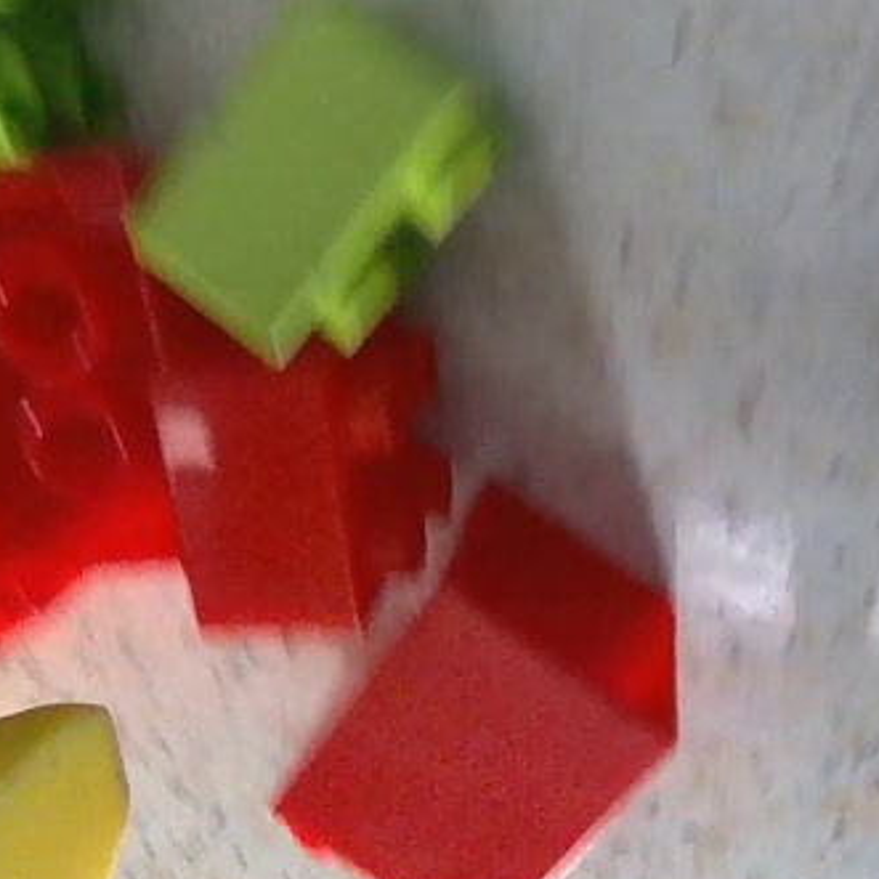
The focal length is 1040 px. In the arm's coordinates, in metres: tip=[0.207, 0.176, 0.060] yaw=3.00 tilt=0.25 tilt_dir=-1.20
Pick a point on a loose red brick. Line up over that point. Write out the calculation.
Loose red brick: at (487, 744)
Where the gripper would land: (566, 634)
Offset right in the picture ≈ -0.008 m
Offset up in the picture ≈ -0.011 m
Picture right, in the arm's axes = (cos(yaw), sin(yaw)) = (cos(3.00), sin(3.00)) = (-0.990, 0.141)
Picture up, in the arm's axes = (-sin(yaw), cos(yaw)) = (-0.141, -0.990)
Move = offset right × picture right + offset up × picture up = -0.008 × (-0.990, 0.141) + (-0.011) × (-0.141, -0.990) = (0.009, 0.010) m
New position = tip + move = (0.207, 0.176) + (0.009, 0.010) = (0.216, 0.186) m
Distance to move = √(0.009² + 0.010²) = 0.013 m
Lined up already (within 0.02 m)? 0.013 < 0.02, so yes
